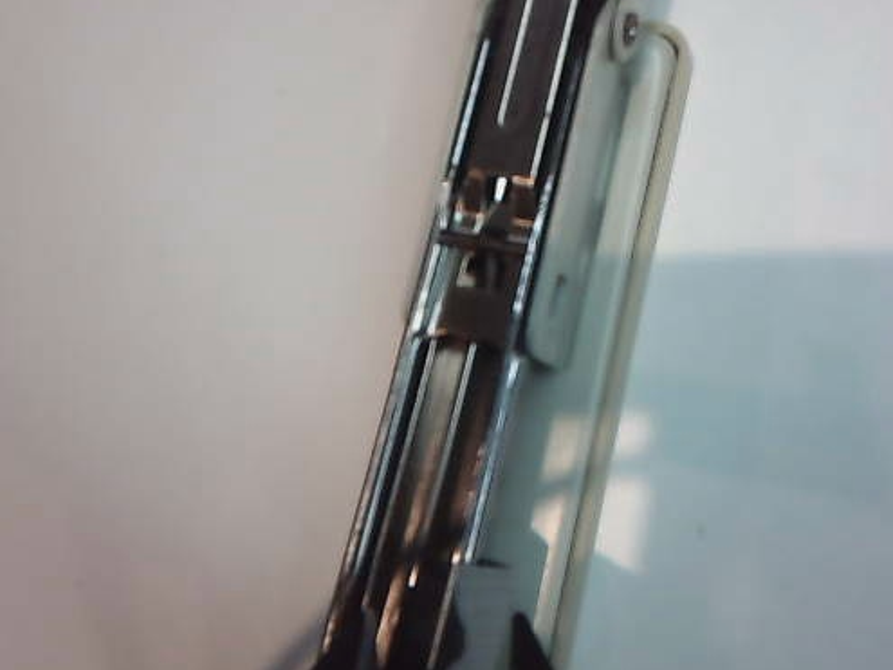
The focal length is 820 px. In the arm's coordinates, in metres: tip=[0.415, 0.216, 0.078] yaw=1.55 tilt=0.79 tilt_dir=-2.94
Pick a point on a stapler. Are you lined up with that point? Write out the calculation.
Stapler: pixel (507, 244)
Where the gripper would land, going straight down: (442, 631)
Gap right in the picture ≈ 0.006 m
Gap up in the picture ≈ 0.048 m
Picture right, in the arm's axes = (cos(yaw), sin(yaw)) = (cos(1.55), sin(1.55)) = (0.021, 1.000)
Picture up, in the arm's axes = (-sin(yaw), cos(yaw)) = (-1.000, 0.021)
Move = gap right * picture right + gap up * picture up = 0.006 * (0.021, 1.000) + 0.048 * (-1.000, 0.021) = (-0.048, 0.007) m
New position = tip + move = (0.415, 0.216) + (-0.048, 0.007) = (0.367, 0.223) m
Distance to move = sqrt((-0.048)^2 + 0.007^2) = 0.049 m
Lined up (within 0.02 m)? 0.049 >= 0.02, so no
